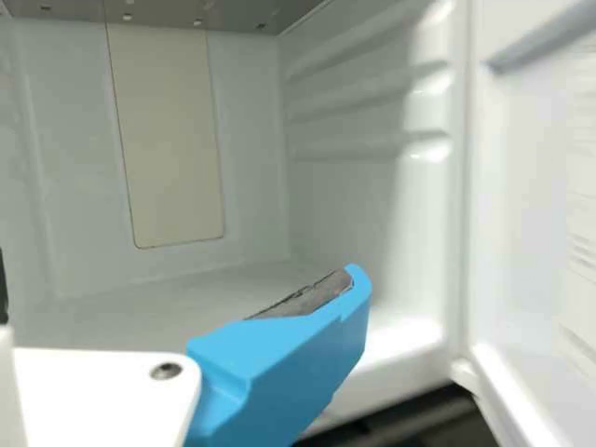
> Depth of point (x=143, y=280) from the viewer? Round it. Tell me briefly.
Roughly 47 cm.
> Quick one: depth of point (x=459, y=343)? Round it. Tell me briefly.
Estimated at 30 cm.
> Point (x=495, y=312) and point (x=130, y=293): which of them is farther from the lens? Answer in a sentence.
Point (x=130, y=293) is more distant.
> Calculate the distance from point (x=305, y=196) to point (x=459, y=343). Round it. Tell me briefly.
Around 24 cm, point to point.
